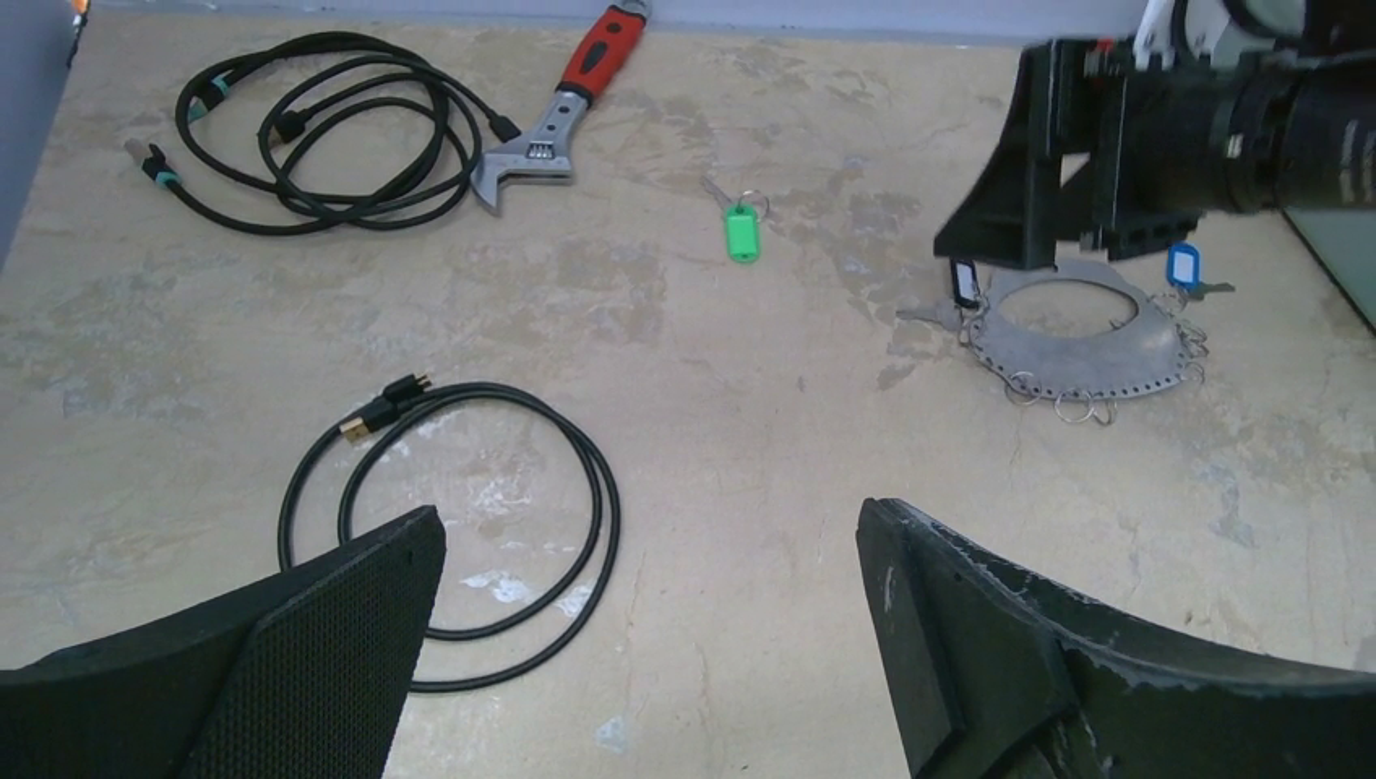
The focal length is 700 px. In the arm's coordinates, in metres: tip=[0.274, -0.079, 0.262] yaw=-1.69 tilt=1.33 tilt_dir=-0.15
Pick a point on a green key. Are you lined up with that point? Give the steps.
Green key: pixel (742, 219)
Going straight down, the gripper lands at: (619, 660)
Error right in the picture ≈ 0.070 m
Error up in the picture ≈ 0.294 m
Picture right, in the arm's axes = (cos(yaw), sin(yaw)) = (cos(-1.69), sin(-1.69)) = (-0.119, -0.993)
Picture up, in the arm's axes = (-sin(yaw), cos(yaw)) = (0.993, -0.119)
Move = error right * picture right + error up * picture up = 0.070 * (-0.119, -0.993) + 0.294 * (0.993, -0.119) = (0.284, -0.104) m
Goal = tip + move = (0.274, -0.079) + (0.284, -0.104) = (0.558, -0.183) m
Distance to move = sqrt(0.284^2 + (-0.104)^2) = 0.302 m
Lined up (within 0.02 m)? 0.302 >= 0.02, so no
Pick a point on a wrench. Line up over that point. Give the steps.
Wrench: pixel (533, 161)
Going straight down, the gripper lands at: (619, 660)
Error right in the picture ≈ -0.078 m
Error up in the picture ≈ 0.322 m
Picture right, in the arm's axes = (cos(yaw), sin(yaw)) = (cos(-1.69), sin(-1.69)) = (-0.119, -0.993)
Picture up, in the arm's axes = (-sin(yaw), cos(yaw)) = (0.993, -0.119)
Move = error right * picture right + error up * picture up = -0.078 * (-0.119, -0.993) + 0.322 * (0.993, -0.119) = (0.329, 0.039) m
Goal = tip + move = (0.274, -0.079) + (0.329, 0.039) = (0.603, -0.040) m
Distance to move = sqrt(0.329^2 + 0.039^2) = 0.331 m
Lined up before moving (within 0.02 m)? 0.331 >= 0.02, so no
